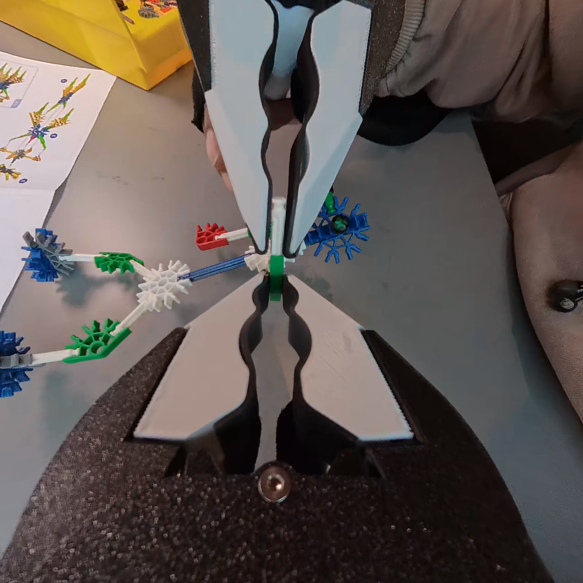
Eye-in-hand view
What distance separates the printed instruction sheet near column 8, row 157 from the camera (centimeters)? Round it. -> 26 cm.
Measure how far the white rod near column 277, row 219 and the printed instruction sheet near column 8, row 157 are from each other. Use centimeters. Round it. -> 31 cm.
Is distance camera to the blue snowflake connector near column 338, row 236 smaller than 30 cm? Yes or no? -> Yes.
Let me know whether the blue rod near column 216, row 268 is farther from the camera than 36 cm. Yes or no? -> No.
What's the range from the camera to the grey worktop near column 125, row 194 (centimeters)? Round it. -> 25 cm.
